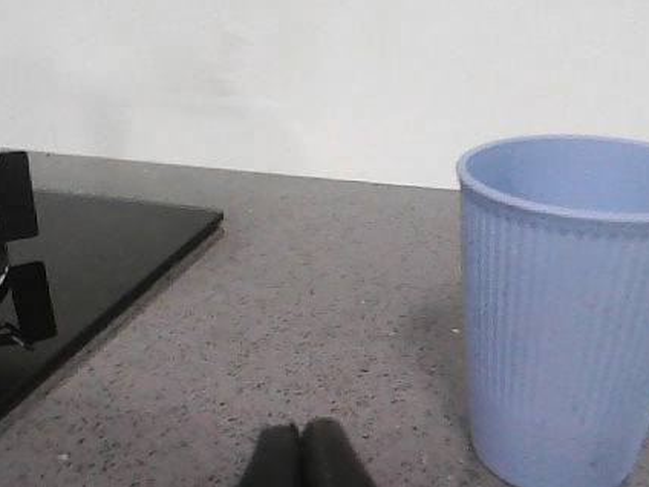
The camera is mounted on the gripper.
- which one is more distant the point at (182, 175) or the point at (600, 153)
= point at (182, 175)
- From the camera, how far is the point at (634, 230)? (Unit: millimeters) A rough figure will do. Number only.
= 201
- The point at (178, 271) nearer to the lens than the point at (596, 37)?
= yes
